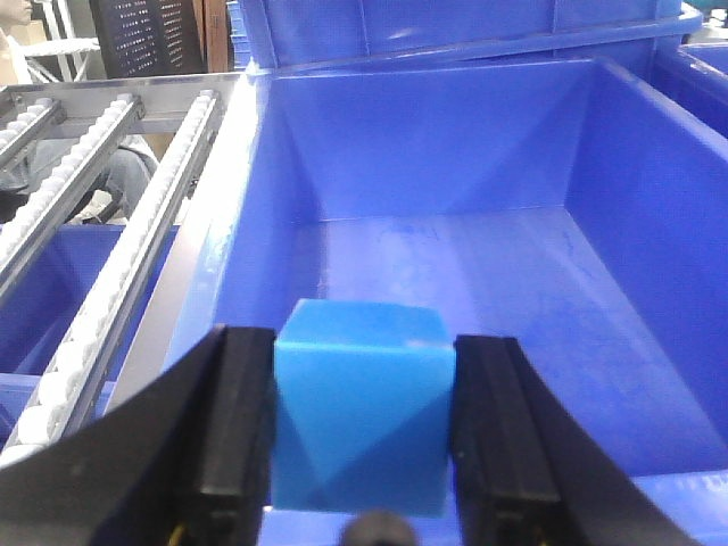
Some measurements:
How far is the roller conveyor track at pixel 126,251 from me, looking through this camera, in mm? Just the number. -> 626
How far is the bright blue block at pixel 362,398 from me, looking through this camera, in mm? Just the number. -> 103
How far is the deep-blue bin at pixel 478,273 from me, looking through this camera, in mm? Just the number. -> 553
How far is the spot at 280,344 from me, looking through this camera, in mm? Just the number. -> 103
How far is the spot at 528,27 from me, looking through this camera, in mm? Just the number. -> 549
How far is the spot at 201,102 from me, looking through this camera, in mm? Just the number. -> 998
